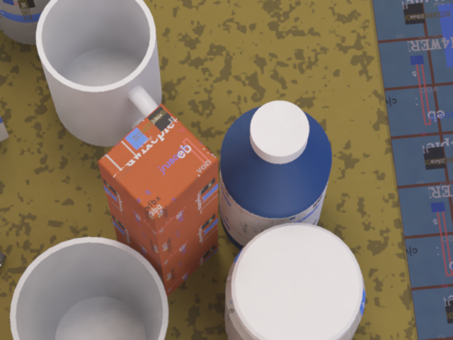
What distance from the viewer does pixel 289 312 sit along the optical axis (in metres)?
0.821

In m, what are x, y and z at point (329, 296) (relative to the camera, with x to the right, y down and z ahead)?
(0.055, 0.068, 0.824)

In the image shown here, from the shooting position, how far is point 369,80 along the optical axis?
96.6cm

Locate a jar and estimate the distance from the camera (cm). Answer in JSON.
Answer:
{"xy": [294, 287], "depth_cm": 82.5}

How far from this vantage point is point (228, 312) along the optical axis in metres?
0.844

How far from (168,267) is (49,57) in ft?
0.483

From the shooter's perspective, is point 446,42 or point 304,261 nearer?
point 304,261

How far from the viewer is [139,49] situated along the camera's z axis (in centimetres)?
95.1

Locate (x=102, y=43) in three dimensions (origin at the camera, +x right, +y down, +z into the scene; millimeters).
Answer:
(-78, -79, 961)

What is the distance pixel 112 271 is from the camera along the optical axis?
882 mm

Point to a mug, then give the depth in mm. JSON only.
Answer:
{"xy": [100, 59], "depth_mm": 965}

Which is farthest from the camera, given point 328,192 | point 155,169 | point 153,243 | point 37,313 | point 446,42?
point 446,42

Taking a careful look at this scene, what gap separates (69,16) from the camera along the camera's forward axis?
35.57 inches

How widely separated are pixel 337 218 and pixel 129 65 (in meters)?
0.162

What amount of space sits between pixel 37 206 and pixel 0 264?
0.044 metres

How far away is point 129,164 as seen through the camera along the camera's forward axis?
75.4 cm

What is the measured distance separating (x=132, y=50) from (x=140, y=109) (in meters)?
0.102

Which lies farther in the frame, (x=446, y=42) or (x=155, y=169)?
(x=446, y=42)

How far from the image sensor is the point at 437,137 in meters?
1.754
